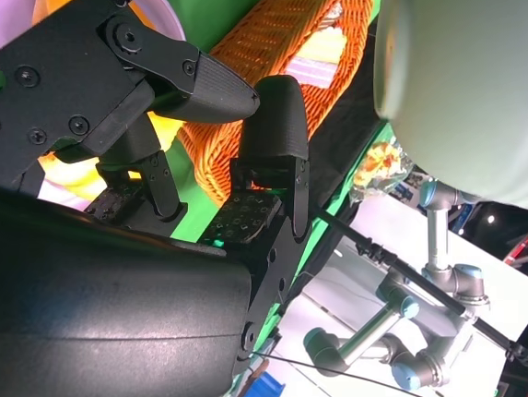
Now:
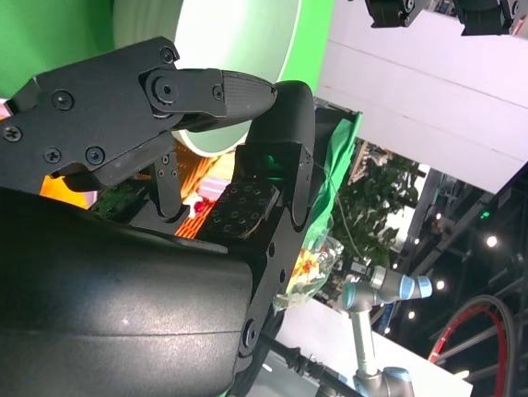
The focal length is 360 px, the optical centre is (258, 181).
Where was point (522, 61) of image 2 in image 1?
out of view
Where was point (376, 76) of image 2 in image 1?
out of view
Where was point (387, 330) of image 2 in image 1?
[461, 232]
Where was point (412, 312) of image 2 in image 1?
[491, 217]
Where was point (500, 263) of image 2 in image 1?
out of view
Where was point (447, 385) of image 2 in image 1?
[521, 286]
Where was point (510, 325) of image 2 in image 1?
out of view
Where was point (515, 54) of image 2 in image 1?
out of view
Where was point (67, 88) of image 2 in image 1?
on the gripper
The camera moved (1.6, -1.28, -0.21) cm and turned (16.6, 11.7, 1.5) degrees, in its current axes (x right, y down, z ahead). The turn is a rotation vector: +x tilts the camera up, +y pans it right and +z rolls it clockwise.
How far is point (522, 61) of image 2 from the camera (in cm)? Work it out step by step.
Match in image 1: out of view, so can't triangulate
Depth by eye ≈ 198.7 cm
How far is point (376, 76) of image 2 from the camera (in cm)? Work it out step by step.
Match in image 1: out of view, so can't triangulate
Depth by eye ≈ 248.4 cm
